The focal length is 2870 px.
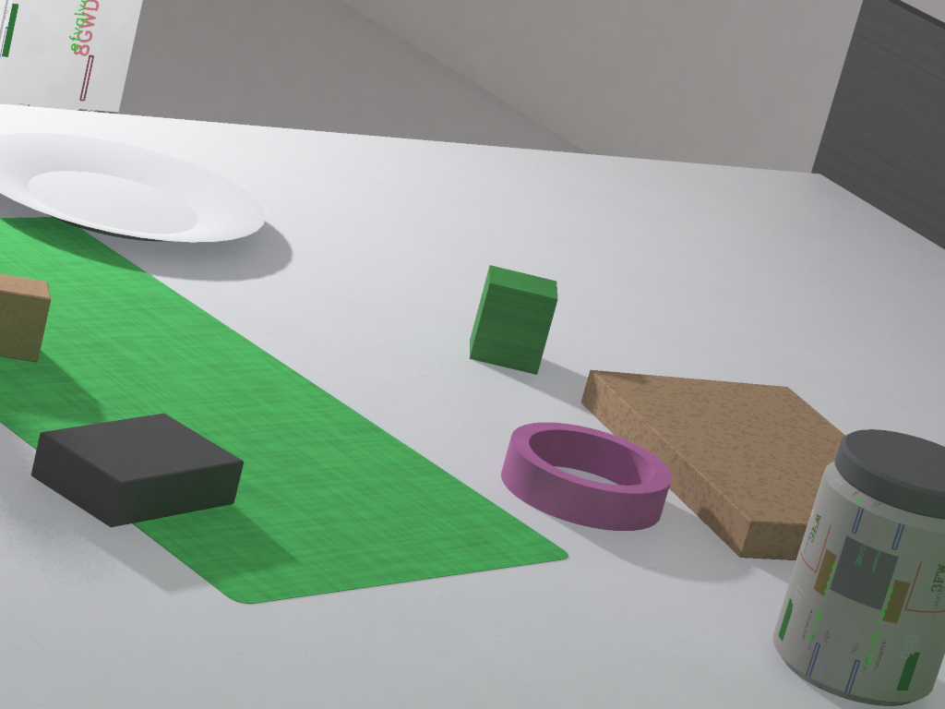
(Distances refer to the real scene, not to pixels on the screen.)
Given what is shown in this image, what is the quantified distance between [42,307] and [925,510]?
20.67 inches

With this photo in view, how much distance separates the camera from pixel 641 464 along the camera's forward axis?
1.704m

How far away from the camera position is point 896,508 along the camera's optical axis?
1473 millimetres

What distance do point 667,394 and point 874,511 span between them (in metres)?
0.362

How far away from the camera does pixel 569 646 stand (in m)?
1.483

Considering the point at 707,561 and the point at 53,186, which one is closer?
the point at 707,561

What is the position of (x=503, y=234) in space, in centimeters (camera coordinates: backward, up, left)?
(-214.6, 8.9, -2.3)

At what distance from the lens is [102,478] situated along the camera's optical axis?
1478 millimetres

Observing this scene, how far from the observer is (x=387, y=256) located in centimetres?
202.6

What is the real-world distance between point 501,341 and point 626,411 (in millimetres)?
116

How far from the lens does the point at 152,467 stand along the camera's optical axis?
1.497 meters

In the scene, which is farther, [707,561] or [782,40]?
[782,40]

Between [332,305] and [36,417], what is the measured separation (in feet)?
1.141

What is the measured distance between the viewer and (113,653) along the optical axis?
4.423ft

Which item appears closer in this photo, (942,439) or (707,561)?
(707,561)

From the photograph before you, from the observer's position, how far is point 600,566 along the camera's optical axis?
1.594m

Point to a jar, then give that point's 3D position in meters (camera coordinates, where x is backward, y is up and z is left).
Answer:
(871, 573), at (-1.480, -0.113, -0.206)

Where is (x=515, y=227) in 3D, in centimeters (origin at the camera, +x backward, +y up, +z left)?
(-217.2, 9.6, -3.2)
